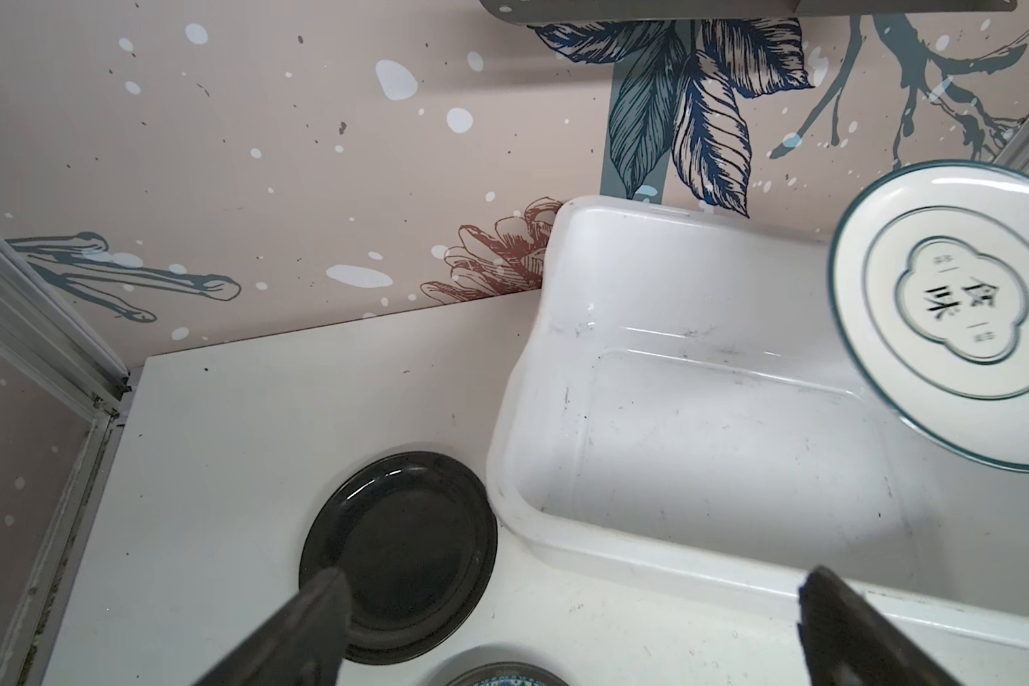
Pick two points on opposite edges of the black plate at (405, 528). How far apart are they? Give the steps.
Physical size ≈ 14.5 cm
Edges: (354, 475), (452, 631)
Apparent size = √((452 − 354)² + (631 − 475)²) = 184 px
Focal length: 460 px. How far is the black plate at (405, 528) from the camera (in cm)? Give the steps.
Distance from the camera = focal length × physical size / apparent size = 460 × 14.5 / 184 = 36.2 cm
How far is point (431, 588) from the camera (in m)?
0.36
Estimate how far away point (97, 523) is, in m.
0.38
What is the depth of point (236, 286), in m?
0.47
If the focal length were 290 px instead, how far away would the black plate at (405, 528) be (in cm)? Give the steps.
Distance from the camera = focal length × physical size / apparent size = 290 × 14.5 / 184 = 22.9 cm
